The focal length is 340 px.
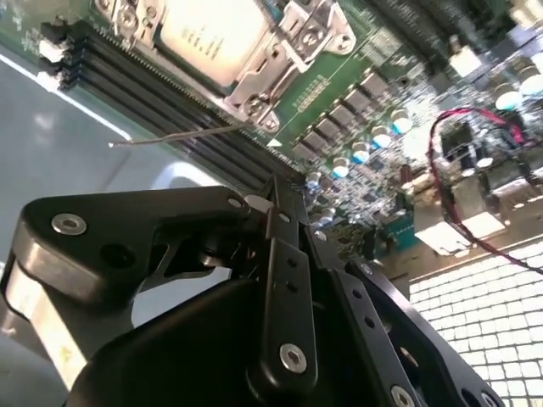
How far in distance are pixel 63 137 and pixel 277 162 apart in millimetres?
118

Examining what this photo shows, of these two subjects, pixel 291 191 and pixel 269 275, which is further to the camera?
pixel 291 191

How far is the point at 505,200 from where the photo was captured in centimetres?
16.1

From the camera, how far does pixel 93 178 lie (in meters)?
0.18

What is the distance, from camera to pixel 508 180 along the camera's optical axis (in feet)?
0.51

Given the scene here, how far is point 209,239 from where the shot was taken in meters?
0.10

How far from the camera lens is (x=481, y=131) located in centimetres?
15.2

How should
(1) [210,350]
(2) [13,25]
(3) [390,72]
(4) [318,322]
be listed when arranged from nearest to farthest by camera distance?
(1) [210,350], (4) [318,322], (3) [390,72], (2) [13,25]

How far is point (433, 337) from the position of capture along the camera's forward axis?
0.306ft

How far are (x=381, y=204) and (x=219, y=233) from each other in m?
0.13

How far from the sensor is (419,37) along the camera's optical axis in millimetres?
130

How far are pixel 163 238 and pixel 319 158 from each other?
0.12 meters

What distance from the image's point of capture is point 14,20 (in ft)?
0.56

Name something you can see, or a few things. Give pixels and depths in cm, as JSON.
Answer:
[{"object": "cpu cover", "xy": [280, 52], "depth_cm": 14.4}]

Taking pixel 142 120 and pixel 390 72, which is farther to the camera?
pixel 142 120

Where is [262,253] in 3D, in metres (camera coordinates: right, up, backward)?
(-0.002, -0.014, -0.094)

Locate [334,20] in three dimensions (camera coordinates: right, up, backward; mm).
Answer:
(26, 73, -133)
